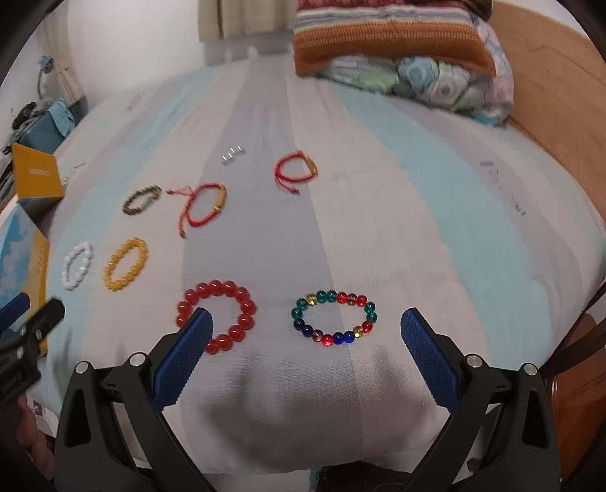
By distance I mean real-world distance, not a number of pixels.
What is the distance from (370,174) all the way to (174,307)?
0.291 meters

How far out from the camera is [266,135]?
1.247 ft

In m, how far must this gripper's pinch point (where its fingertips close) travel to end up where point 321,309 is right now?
0.072

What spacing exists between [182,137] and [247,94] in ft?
0.898

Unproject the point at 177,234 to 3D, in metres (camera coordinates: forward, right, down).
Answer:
(0.241, -0.152, -0.015)

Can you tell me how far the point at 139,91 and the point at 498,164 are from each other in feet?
4.511

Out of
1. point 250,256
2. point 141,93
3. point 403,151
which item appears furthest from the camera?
point 141,93

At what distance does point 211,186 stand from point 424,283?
0.281m

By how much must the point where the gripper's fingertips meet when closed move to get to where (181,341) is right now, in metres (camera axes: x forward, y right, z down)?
(-0.053, -0.051, 0.001)

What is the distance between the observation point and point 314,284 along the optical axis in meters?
0.212

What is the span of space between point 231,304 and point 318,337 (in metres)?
0.083

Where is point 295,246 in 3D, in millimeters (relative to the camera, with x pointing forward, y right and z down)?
(235, -13, -1)

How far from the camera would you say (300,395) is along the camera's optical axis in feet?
0.510

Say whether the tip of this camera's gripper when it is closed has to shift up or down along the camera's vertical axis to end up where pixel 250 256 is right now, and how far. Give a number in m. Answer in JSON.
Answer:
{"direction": "up", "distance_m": 0.027}

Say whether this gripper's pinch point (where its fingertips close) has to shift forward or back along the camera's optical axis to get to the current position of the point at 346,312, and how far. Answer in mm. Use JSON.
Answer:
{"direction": "forward", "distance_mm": 67}

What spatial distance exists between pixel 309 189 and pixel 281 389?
22.3 centimetres

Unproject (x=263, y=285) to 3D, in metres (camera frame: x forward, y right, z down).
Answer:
(0.210, -0.041, 0.035)

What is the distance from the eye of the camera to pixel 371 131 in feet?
1.307

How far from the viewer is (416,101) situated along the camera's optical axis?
1.865ft

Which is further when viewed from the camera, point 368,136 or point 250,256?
point 368,136

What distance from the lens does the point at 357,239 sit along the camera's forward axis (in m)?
0.241

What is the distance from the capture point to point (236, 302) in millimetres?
200

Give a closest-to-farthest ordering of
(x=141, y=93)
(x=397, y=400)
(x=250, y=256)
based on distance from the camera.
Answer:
(x=397, y=400) < (x=250, y=256) < (x=141, y=93)

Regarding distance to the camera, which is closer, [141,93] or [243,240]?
[243,240]

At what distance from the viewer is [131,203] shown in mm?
273

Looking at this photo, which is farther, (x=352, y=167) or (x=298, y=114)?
(x=298, y=114)

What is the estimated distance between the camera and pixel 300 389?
0.520ft
